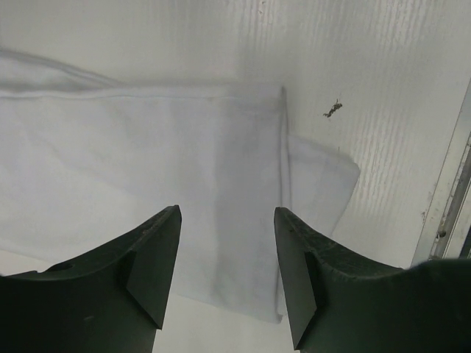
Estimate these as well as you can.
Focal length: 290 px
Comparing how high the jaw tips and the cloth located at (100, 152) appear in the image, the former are lower.
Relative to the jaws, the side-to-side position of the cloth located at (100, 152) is 9.7 centimetres to the left.
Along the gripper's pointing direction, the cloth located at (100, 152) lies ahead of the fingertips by 7.1 centimetres.
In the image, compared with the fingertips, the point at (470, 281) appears lower.
